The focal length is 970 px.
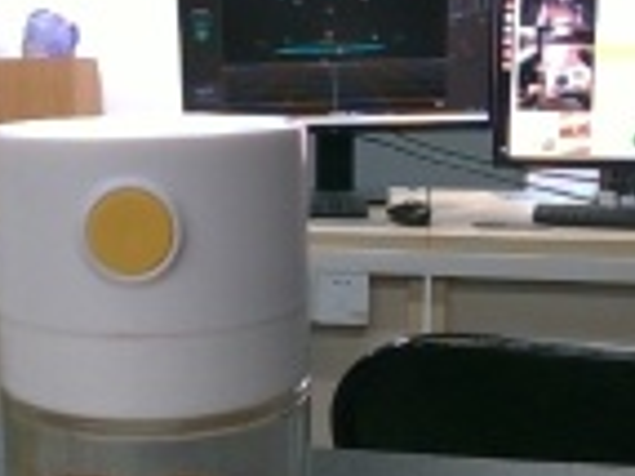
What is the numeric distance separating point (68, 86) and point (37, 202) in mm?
4569

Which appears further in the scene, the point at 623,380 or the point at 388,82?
the point at 388,82

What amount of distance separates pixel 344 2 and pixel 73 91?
295.2cm

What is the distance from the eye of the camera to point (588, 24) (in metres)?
1.731

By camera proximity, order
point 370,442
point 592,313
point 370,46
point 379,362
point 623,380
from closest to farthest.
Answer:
point 623,380 < point 379,362 < point 370,442 < point 592,313 < point 370,46

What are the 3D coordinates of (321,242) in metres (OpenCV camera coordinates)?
(0.002, 0.008, 1.564)

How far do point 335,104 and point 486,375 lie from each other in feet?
3.563

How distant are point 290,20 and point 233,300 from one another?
1.751 m

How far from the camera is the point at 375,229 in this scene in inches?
62.65

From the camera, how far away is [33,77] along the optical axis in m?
4.544

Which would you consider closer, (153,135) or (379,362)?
(153,135)

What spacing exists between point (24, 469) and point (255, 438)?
0.139ft

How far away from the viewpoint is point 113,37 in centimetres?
470.0

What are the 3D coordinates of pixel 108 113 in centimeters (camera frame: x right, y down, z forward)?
(-105.4, -62.4, 476.1)

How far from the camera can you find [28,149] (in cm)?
15.3

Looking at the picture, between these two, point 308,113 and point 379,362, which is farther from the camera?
point 308,113

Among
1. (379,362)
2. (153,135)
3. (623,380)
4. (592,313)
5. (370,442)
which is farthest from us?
(592,313)

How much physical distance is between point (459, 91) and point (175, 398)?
1.744 m

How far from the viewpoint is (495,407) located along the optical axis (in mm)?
891

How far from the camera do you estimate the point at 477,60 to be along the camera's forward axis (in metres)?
1.837

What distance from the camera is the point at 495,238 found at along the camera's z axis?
152.9 cm

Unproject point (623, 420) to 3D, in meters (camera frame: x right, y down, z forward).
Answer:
(0.259, 0.157, 0.866)

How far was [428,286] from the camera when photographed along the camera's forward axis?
154.9 cm
